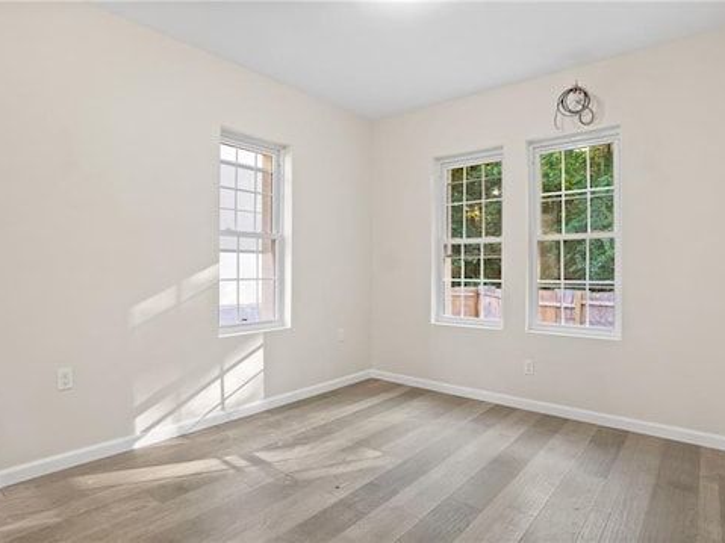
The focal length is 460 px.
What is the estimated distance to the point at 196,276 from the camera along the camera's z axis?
3.36 m

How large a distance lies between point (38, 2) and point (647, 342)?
4477 millimetres

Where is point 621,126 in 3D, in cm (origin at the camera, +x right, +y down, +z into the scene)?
(194, -109, 347)

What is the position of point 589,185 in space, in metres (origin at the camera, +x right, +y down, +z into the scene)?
(1.83, -0.70, 3.73)

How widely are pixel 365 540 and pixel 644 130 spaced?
329cm

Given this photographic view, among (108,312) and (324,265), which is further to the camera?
(324,265)

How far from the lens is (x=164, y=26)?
10.0 ft

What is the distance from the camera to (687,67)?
10.5 ft

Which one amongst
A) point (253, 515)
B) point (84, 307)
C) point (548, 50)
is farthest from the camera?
point (548, 50)

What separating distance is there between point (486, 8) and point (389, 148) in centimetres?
209

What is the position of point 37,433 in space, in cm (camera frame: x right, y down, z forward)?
(-185, 92, 257)

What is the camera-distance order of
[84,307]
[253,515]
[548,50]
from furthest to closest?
[548,50] → [84,307] → [253,515]

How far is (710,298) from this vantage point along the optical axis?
3.12 metres

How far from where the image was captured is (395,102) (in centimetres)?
445

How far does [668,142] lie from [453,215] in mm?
1847

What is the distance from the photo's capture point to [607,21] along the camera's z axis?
3.01 meters

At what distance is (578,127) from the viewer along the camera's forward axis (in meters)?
3.67

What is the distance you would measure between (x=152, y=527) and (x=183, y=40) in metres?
3.06

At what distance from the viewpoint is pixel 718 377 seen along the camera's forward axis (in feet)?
10.1

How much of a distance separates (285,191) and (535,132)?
87.1 inches

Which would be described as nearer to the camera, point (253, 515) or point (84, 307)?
point (253, 515)

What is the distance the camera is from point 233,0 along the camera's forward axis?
278 centimetres

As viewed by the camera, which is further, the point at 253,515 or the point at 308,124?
the point at 308,124
